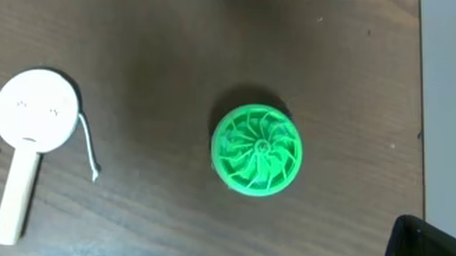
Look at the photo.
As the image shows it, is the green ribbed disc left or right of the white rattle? right
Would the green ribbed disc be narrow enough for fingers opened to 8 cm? Yes
